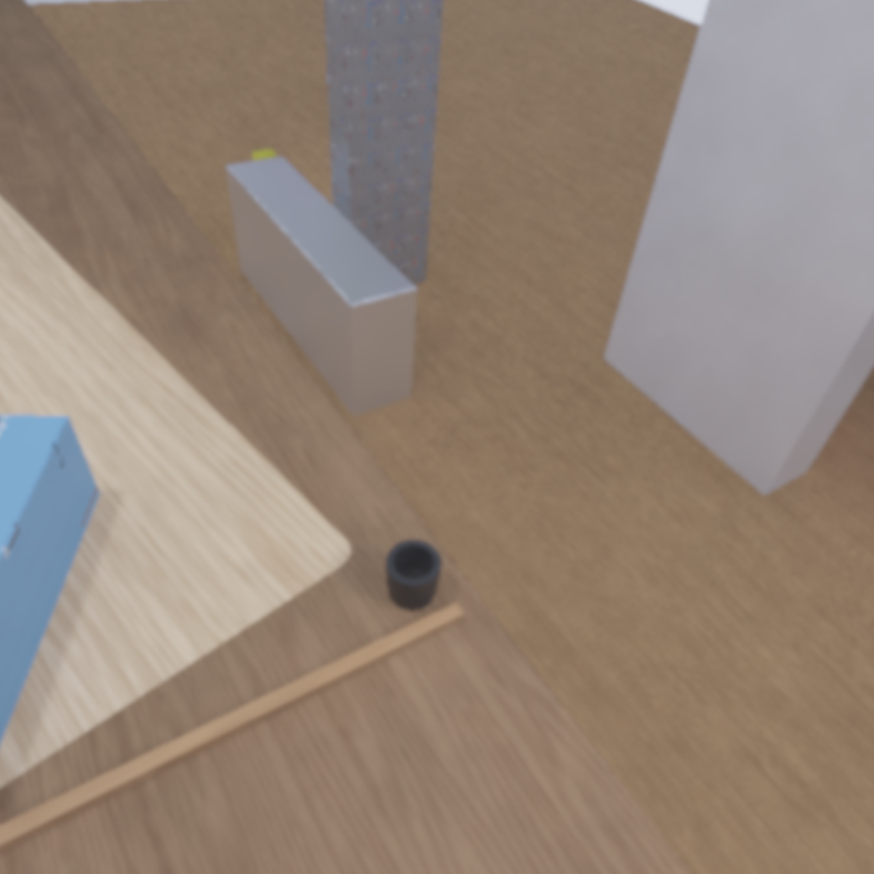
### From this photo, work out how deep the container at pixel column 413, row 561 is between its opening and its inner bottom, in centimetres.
approximately 2 cm

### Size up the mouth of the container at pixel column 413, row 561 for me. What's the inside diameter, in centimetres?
approximately 2 cm

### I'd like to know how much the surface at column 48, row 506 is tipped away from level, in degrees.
approximately 90 deg

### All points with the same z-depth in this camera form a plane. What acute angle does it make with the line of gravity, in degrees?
approximately 44 deg

